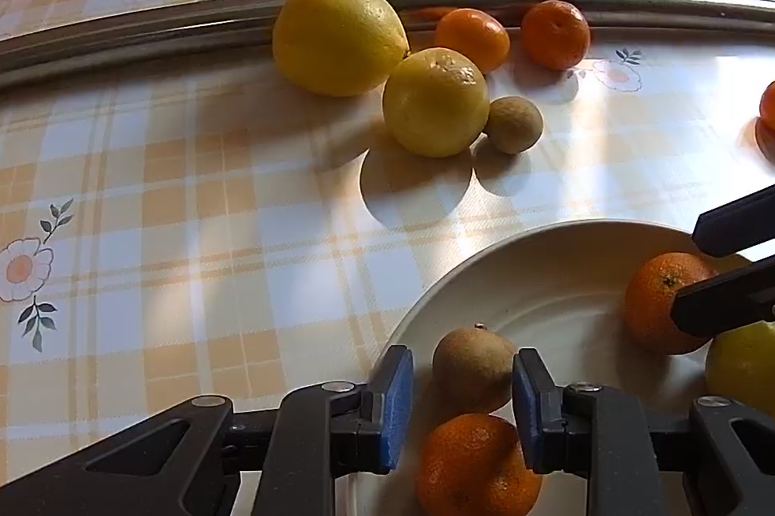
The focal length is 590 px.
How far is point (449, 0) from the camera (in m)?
0.309
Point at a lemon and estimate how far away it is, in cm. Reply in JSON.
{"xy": [340, 38], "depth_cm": 24.3}
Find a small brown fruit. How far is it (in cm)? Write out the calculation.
Location: (516, 123)
Endpoints: (514, 96), (514, 154)
Apparent span = 154 - 96 = 58 px
Real span ≈ 2.6 cm
Distance from the camera = focal length * real span / apparent span = 590 * 2.6 / 58 = 26.4 cm
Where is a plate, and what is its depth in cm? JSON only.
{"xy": [550, 287], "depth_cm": 21.2}
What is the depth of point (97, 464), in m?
0.069
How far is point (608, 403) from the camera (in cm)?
9.7
